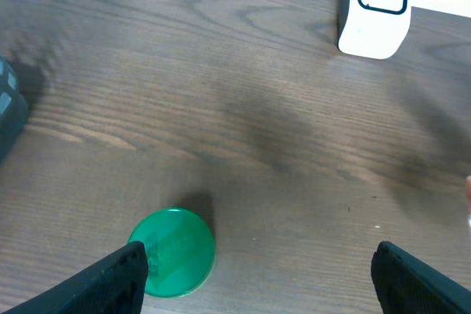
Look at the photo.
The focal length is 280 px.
Q1. Please report the left/right offset of the green disc from the gripper. Measure in m.
A1. left: 0.063

Q2. how far away is the green disc from the camera in this shot
Measure in m. Digits only.
A2. 0.214

